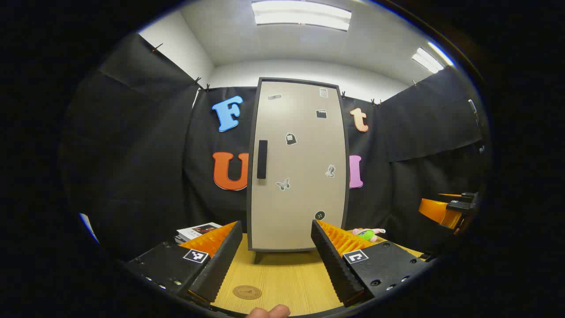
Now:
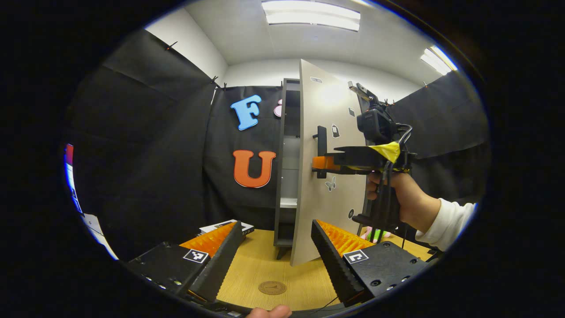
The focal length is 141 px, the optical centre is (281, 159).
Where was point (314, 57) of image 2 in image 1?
[300, 58]
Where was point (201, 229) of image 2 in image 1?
[178, 232]
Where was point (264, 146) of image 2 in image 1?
[244, 148]
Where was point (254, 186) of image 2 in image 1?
[234, 189]
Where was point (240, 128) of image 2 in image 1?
[220, 129]
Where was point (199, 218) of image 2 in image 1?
[180, 221]
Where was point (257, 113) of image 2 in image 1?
[237, 114]
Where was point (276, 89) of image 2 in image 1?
[256, 90]
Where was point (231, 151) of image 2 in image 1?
[211, 153]
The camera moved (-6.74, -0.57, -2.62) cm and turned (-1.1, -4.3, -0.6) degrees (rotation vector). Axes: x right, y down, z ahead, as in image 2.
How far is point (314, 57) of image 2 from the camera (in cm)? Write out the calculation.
Same point in image 1: (300, 58)
Lens distortion: too large to triangulate
Depth: about 149.5 cm
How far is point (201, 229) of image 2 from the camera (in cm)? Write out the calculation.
Same point in image 1: (178, 232)
Lens distortion: too large to triangulate
Depth: about 51.2 cm
